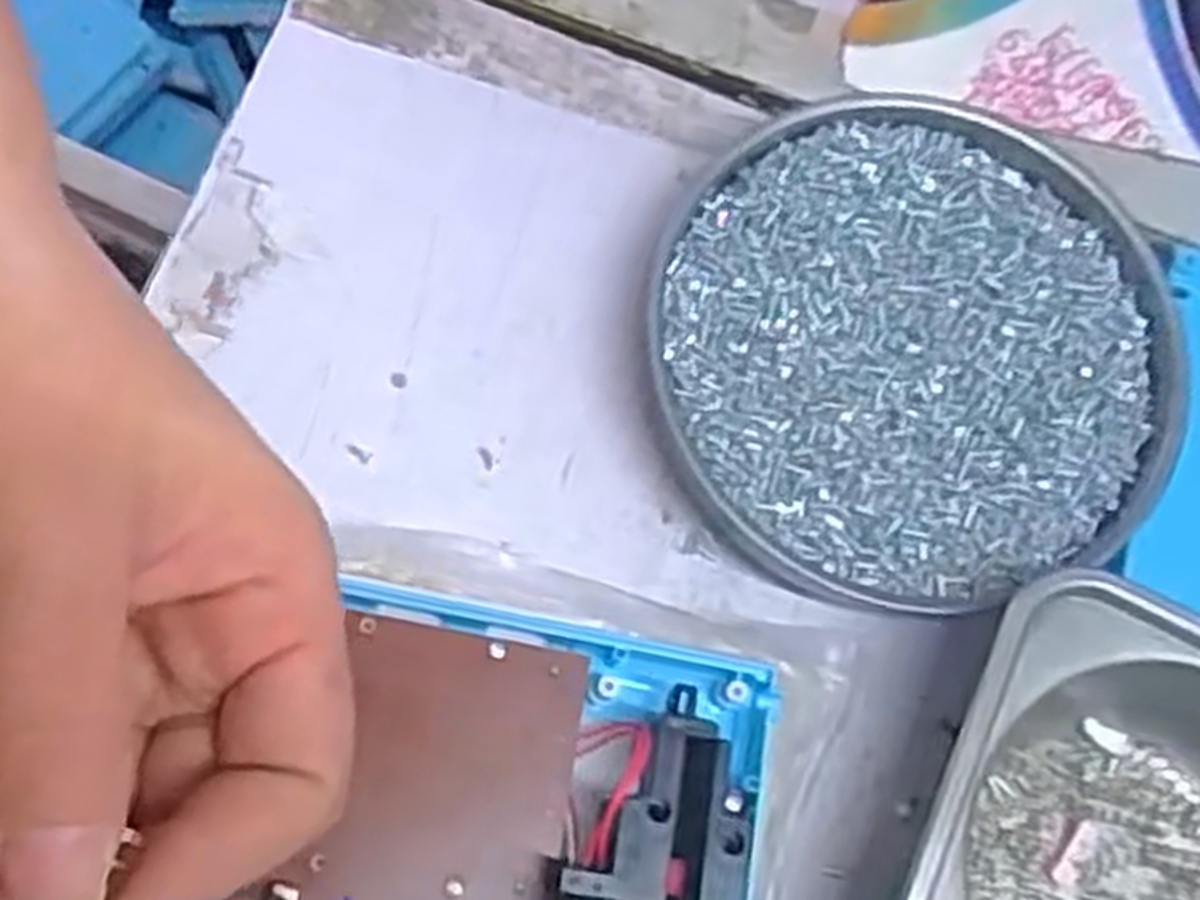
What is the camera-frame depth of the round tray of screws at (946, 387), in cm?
33.5
